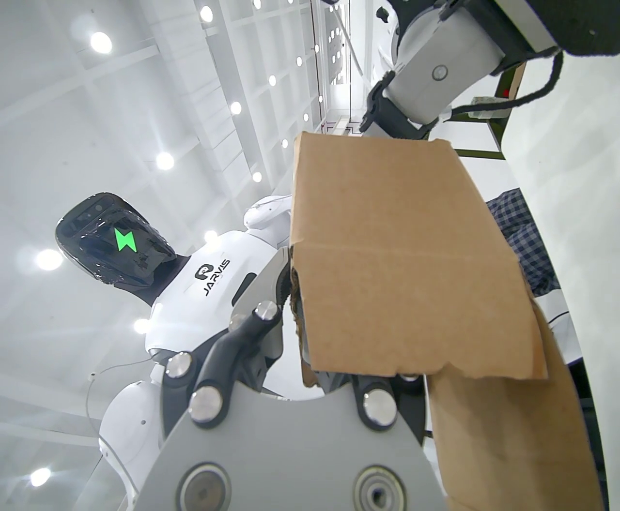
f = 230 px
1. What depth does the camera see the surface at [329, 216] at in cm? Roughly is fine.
8 centimeters
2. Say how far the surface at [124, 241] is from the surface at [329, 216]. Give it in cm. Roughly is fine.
53 centimeters
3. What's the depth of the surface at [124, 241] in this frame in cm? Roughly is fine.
46 centimeters
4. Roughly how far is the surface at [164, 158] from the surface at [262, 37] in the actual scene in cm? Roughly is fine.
306 centimeters
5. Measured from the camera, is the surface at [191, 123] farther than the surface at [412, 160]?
Yes
